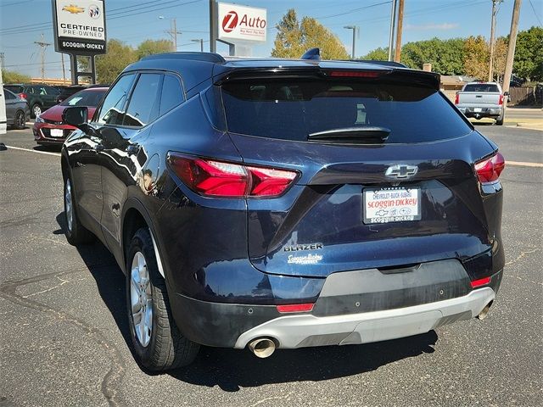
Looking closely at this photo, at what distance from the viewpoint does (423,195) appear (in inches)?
106

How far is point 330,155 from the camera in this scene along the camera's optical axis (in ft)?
8.28

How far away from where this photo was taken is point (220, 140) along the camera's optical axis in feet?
8.35

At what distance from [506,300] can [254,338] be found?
2.57m

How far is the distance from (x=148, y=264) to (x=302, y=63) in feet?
4.63

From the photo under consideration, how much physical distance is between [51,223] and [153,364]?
13.6ft

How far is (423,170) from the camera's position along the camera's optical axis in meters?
2.67

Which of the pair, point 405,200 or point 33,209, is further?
point 33,209

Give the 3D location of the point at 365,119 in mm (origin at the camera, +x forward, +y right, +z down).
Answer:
(2834, 496, -442)

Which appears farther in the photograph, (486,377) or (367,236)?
(486,377)

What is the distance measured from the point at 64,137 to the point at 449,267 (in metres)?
12.1

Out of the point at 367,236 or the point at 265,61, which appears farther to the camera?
the point at 265,61

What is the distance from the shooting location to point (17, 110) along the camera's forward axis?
1969 cm

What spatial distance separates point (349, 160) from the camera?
2.53 m

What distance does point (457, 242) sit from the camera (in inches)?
110

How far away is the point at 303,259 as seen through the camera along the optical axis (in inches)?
97.4

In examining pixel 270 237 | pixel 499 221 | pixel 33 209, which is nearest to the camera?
pixel 270 237

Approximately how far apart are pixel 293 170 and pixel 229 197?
1.05 ft

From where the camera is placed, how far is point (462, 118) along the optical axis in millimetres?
3246

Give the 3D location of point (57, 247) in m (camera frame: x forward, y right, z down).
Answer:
(5.60, -2.24, 0.46)

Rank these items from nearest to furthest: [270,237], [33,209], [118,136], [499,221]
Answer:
[270,237] → [499,221] → [118,136] → [33,209]

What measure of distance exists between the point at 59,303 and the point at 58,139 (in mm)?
10036

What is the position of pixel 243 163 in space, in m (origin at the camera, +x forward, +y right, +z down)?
(2.45, -0.13, -0.18)
